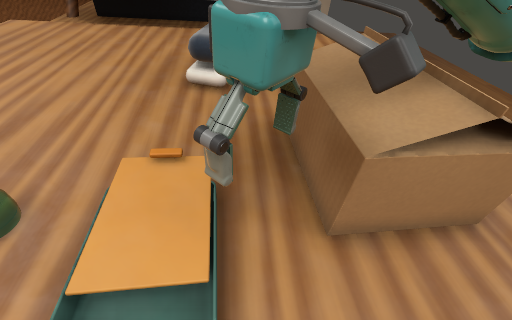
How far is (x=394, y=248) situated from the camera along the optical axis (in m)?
0.30

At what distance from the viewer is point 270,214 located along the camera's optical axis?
32.5 centimetres

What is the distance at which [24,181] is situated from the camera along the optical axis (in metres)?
0.34

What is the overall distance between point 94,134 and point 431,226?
1.761 ft

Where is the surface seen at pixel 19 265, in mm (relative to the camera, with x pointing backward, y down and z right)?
(-254, 109, -245)

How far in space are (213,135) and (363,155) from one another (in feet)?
0.45

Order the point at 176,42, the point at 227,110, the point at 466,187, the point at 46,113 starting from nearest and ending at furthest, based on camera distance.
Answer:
the point at 227,110
the point at 466,187
the point at 46,113
the point at 176,42

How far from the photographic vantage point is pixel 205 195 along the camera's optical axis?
11.41 inches

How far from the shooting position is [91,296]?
0.23 m

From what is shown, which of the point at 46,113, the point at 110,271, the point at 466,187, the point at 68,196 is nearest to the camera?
the point at 110,271

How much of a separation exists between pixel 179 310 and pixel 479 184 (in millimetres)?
343

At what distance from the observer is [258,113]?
51.5 cm

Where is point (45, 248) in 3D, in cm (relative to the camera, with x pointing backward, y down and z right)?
(-26.9, 9.7, -23.1)

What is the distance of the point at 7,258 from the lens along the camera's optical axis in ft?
0.85

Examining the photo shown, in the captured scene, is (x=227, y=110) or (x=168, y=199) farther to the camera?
(x=168, y=199)

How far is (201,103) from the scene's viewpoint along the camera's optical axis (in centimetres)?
52.9

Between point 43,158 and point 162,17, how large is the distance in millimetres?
1640

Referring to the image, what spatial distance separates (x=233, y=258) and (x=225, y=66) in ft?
0.67

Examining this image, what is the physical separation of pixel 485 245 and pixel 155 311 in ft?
1.30

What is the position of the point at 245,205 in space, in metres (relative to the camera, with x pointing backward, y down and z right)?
(-0.333, 0.062, -0.014)

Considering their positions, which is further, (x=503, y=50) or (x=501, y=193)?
(x=501, y=193)

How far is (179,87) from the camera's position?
0.58m

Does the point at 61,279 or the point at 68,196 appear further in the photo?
the point at 68,196
